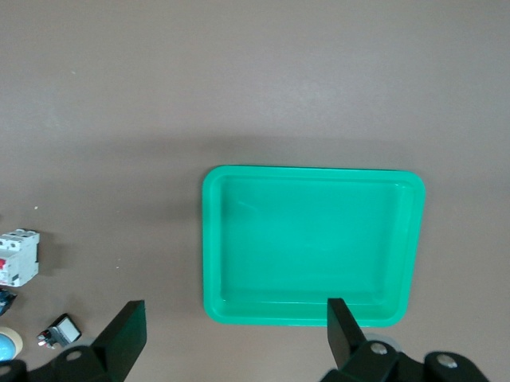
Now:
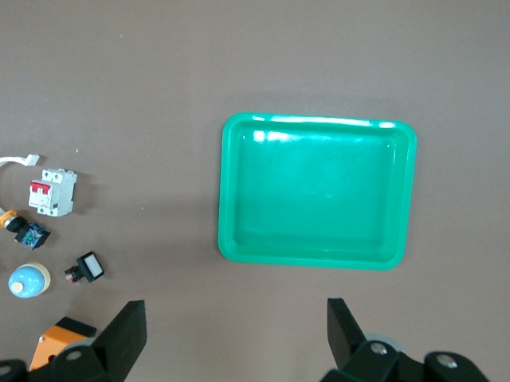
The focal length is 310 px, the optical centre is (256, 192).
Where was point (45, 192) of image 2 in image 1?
[1, 268]
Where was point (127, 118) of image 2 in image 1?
[90, 171]
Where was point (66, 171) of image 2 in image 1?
[25, 232]
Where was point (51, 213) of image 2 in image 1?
[12, 284]
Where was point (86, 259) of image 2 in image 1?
[59, 326]
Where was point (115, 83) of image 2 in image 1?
[71, 130]
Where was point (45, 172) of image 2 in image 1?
[0, 240]
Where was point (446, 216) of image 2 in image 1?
[453, 266]
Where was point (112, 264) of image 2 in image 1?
[90, 325]
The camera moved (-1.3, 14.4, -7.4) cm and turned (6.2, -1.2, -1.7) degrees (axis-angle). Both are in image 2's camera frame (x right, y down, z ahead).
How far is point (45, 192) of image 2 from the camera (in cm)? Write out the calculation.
Same point in image 1: (1, 268)
Lens distortion: small
Without the rotation = (1, 268) rotated by (-6.2, 1.2, 1.7) degrees = (1, 295)
Parallax in y = 295 − 192 = 103 px
Pixels from centre = 295 − 192 = 103 px
Depth = (focal length × move down − pixels from centre × move ahead) / parallax = (310 × 14.4 − 103 × (-7.4)) / 103 = (4464 − (-762.2)) / 103 = 5226.2 / 103 = 50.7 cm
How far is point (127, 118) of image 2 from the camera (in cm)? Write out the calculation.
Same point in image 1: (90, 171)
Lens distortion: small
Without the rotation = (90, 171) rotated by (-6.2, 1.2, 1.7) degrees = (99, 200)
Parallax in y = 200 − 118 = 82 px
Pixels from centre = 200 − 192 = 8 px
Depth = (focal length × move down − pixels from centre × move ahead) / parallax = (310 × 14.4 − 8 × (-7.4)) / 82 = (4464 − (-59.2)) / 82 = 4523.2 / 82 = 55.2 cm
